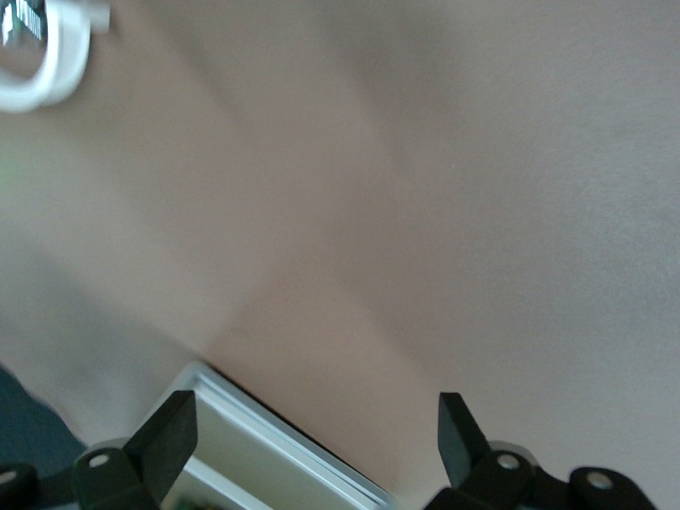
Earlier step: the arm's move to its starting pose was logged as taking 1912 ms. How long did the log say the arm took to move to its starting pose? The log said it took 1912 ms.
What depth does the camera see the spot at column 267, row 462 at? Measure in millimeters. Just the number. 483
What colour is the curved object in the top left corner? White
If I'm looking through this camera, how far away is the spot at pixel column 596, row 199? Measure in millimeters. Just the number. 229
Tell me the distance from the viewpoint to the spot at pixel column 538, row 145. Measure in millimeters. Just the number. 224
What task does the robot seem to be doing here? The task isn't clear, as the gripper is open and holding nothing over a mostly bare surface.
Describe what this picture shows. Two black gripper fingers appear at the bottom edge in front of a plain greyish-beige surface, with part of a pale-framed object between them, a curved white object at the top left and something dark blue at the lower left.
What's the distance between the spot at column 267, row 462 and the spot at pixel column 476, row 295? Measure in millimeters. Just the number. 342
